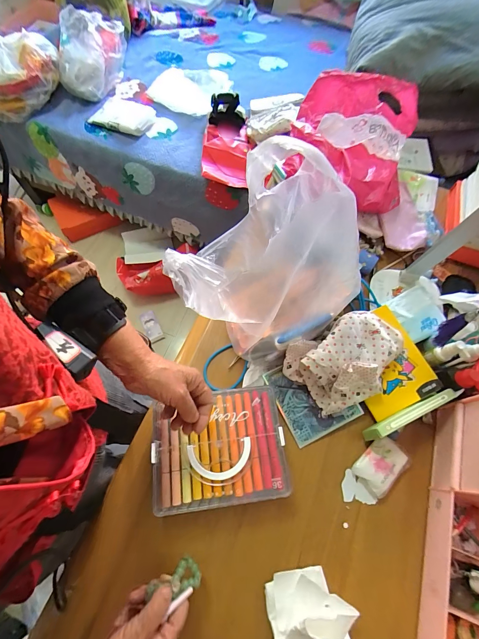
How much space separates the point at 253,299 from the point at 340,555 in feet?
1.39

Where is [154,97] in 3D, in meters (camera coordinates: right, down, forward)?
(-0.379, -0.987, 1.302)

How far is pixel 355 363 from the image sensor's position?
19.19 inches

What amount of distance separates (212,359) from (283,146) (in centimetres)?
37.8

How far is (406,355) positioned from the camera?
0.53 m

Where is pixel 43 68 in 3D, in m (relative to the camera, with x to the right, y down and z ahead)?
(-0.757, -0.971, 1.133)

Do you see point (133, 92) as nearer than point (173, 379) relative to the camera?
No

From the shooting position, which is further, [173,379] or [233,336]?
[233,336]

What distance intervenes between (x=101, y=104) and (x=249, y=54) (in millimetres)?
807

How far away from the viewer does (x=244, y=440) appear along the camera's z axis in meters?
0.45

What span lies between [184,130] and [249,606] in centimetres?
151.0

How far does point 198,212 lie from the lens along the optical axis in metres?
1.26

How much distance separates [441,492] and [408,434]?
0.305 feet

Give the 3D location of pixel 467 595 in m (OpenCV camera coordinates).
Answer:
(0.316, 0.383, 0.407)

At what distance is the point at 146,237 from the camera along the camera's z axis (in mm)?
1585

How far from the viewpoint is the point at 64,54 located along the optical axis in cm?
114.8

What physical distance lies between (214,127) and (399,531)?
1.38m

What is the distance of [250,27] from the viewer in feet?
5.49

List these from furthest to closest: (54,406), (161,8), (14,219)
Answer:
(161,8), (14,219), (54,406)

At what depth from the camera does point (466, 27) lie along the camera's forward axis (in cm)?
85.4

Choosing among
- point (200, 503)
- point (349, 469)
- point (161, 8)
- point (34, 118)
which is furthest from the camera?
point (161, 8)

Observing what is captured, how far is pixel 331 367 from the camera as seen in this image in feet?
1.57

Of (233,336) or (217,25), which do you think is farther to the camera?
(217,25)
